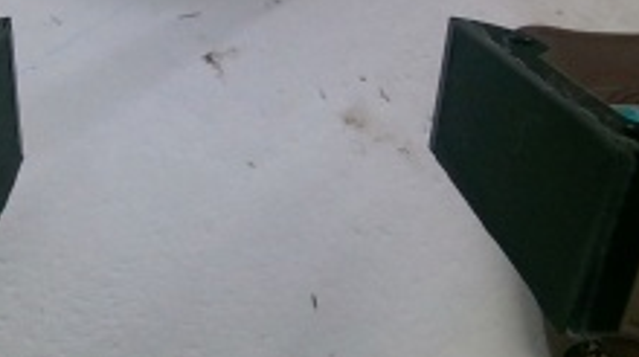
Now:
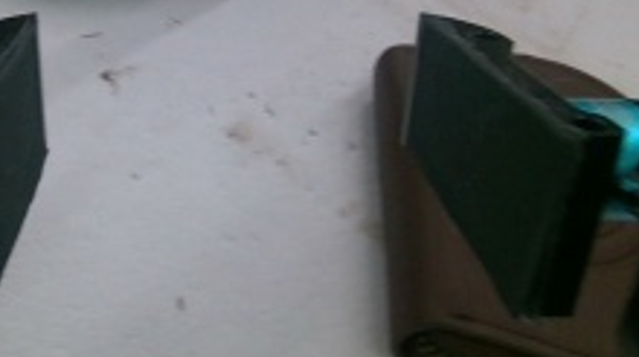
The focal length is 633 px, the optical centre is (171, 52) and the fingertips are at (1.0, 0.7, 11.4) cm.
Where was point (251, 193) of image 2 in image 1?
[375, 183]
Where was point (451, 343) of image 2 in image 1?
[628, 353]
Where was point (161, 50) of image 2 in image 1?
[263, 31]
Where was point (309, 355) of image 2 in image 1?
out of view
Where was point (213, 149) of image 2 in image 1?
[330, 136]
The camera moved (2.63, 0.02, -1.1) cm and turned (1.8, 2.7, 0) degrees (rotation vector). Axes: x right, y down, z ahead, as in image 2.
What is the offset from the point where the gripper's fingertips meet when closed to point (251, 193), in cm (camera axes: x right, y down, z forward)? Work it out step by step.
Match in image 1: (375, 183)
Lens distortion: small
With the camera's turn undone = (375, 183) rotated by (-1.8, -2.7, 0) degrees = (344, 202)
Shift in x = 344 - 251 = 93 px
Pixels from centre = 344 - 171 = 173 px
Depth = (focal length · move right - pixels from centre · move ahead) / shift = (633 · 2.63 - 173 · (-1.1)) / 93 = (1664.79 - (-190.3)) / 93 = 1855.09 / 93 = 19.9 cm
Right of the camera = (x - centre x) · depth / focal length = (251 - 171) · 19.9 / 633 = 2.5 cm
Down from the camera = (y - centre y) · depth / focal length = (193 - 52) · 19.9 / 633 = 4.4 cm
Offset = (right, down, depth) - fingertips = (2.5, 4.4, 19.9) - (1.0, 0.7, 11.4) = (1.5, 3.7, 8.5) cm
Between the fingers? no
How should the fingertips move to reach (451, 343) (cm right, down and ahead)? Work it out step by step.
Match in image 1: (628, 353)
Lens distortion: small
With the camera's turn undone = (628, 353) rotated by (-1.8, -2.7, 0) degrees = (591, 368)
Shift in x = 591 - 451 = 140 px
Pixels from centre = 591 - 171 = 420 px
Depth = (focal length · move right - pixels from centre · move ahead) / shift = (633 · 2.63 - 420 · (-1.1)) / 140 = (1664.79 - (-462)) / 140 = 2126.79 / 140 = 15.2 cm
Right of the camera = (x - centre x) · depth / focal length = (451 - 171) · 15.2 / 633 = 6.7 cm
Down from the camera = (y - centre y) · depth / focal length = (343 - 52) · 15.2 / 633 = 7.0 cm
Offset = (right, down, depth) - fingertips = (6.7, 7.0, 15.2) - (1.0, 0.7, 11.4) = (5.7, 6.3, 3.8) cm
Between the fingers? no
